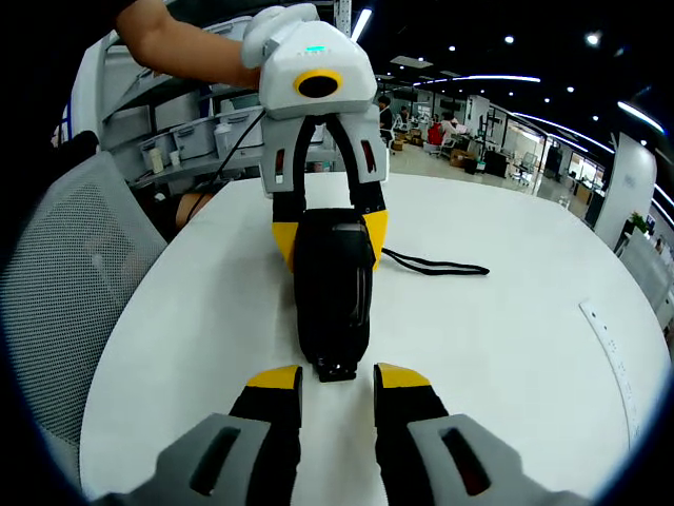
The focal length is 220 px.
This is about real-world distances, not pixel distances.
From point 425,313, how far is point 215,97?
8.915ft

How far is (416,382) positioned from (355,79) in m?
0.172

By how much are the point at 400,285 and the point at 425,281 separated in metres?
0.028

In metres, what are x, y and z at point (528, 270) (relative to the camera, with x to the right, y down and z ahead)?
(0.256, 0.013, 0.225)

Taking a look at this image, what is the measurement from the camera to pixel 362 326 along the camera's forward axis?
12.2 cm

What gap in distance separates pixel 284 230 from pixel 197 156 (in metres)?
1.344

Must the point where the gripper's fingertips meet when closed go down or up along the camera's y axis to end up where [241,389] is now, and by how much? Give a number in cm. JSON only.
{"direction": "down", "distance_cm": 2.5}

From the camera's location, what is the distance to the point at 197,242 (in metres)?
0.256

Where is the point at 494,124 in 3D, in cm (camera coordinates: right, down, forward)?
(401.2, -355.2, 398.0)

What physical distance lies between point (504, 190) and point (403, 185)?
0.378 m

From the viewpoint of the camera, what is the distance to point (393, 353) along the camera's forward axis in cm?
14.9

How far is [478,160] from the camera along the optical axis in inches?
144.81

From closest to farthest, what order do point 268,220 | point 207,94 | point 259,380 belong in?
point 259,380 < point 268,220 < point 207,94

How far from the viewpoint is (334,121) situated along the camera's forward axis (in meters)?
0.150

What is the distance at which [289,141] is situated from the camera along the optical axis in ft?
0.491

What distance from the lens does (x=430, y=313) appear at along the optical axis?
0.582 ft

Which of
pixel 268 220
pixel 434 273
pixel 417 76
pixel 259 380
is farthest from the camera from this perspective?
pixel 417 76

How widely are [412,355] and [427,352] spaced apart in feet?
0.040

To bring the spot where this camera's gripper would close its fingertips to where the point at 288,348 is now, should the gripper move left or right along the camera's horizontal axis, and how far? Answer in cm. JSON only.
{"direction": "left", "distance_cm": 4.3}

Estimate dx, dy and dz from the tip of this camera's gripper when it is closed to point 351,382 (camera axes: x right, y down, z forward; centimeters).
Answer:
(0.3, 1.8, 0.6)

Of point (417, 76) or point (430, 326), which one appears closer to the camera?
point (430, 326)

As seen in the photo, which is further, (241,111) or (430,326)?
(241,111)

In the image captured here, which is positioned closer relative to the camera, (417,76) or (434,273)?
(434,273)

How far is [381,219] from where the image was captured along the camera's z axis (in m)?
0.167

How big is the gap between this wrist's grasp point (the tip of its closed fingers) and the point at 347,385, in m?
0.020

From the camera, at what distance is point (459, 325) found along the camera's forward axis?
0.166 m

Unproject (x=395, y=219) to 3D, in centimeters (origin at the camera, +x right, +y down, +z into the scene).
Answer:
(7.8, -5.8, 30.9)
